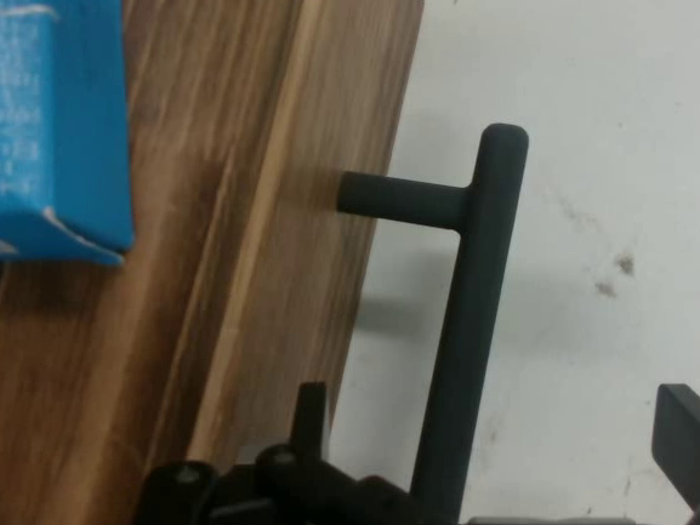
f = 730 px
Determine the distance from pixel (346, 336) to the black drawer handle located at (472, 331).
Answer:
8.1cm
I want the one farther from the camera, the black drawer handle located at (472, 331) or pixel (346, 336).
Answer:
pixel (346, 336)
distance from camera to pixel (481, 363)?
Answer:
21.1cm
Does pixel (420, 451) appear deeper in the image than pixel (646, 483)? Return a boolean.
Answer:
false
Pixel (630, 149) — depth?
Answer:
28.6cm
